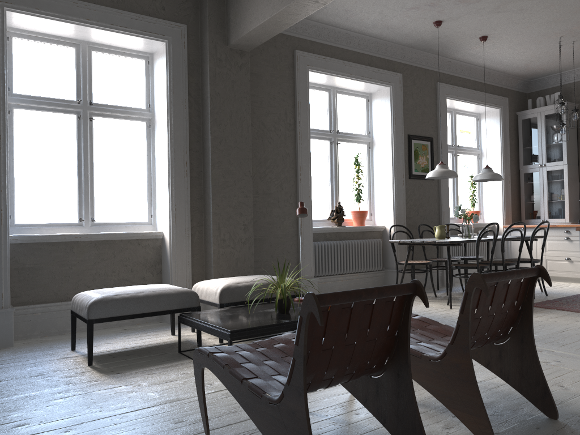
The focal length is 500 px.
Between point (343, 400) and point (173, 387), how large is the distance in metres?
1.02

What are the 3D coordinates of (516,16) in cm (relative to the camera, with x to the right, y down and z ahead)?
(238, -234, 584)

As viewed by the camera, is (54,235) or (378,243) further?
(378,243)

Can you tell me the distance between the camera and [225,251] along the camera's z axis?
5.04 m

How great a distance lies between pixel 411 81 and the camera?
7.02 meters

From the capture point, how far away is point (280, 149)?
5702 mm

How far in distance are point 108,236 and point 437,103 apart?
491 centimetres

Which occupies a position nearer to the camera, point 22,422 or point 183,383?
point 22,422

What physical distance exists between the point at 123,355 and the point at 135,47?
3.08 meters

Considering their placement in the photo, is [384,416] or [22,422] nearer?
[384,416]

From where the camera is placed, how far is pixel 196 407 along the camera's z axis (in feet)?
8.49

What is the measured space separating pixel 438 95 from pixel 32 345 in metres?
5.94

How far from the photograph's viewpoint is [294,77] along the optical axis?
584cm

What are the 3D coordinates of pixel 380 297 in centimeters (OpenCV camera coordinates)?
(24, 28, 178)

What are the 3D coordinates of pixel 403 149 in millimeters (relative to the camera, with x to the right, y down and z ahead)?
(1252, -930, 6836)

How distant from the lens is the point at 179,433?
2.26 metres

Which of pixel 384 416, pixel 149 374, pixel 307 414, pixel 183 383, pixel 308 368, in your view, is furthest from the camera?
pixel 149 374

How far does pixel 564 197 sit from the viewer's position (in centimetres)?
784

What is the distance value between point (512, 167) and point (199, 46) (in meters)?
5.67

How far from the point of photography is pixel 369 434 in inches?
87.2

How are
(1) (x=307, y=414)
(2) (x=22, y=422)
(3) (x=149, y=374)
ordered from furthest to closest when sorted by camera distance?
(3) (x=149, y=374) > (2) (x=22, y=422) > (1) (x=307, y=414)

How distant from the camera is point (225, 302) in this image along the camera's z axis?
4.04 meters

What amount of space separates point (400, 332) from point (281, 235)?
3.81m
